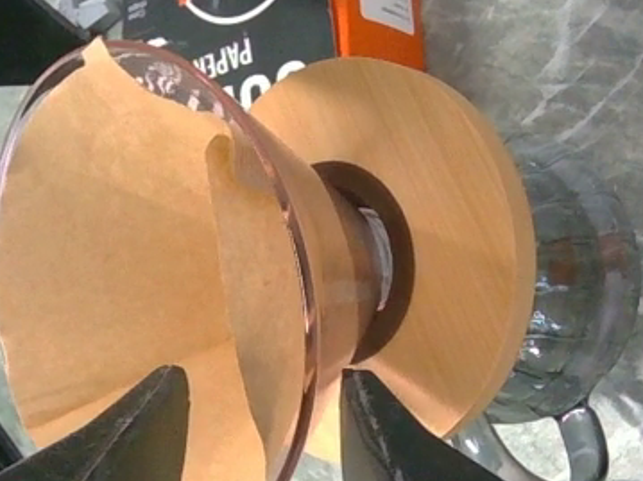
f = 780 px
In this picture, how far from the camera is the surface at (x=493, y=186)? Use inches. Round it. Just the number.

8

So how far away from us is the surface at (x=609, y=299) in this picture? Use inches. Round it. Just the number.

11

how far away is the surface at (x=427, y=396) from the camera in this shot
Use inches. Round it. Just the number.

8

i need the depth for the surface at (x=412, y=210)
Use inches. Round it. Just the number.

8

